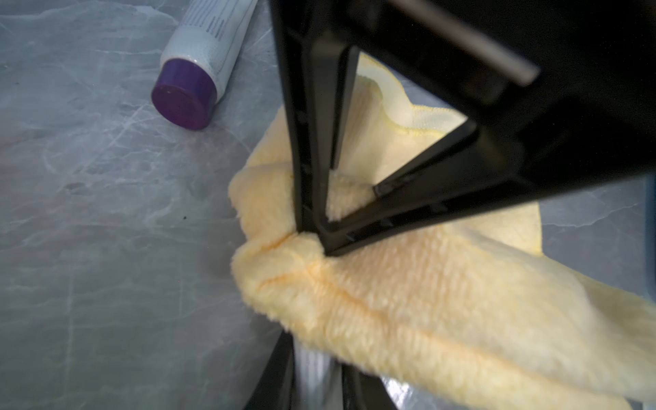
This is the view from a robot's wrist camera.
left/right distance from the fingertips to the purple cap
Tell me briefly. About 69 millimetres to the left, I think.
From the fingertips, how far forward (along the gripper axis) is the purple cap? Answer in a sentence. I'd say 60 millimetres.
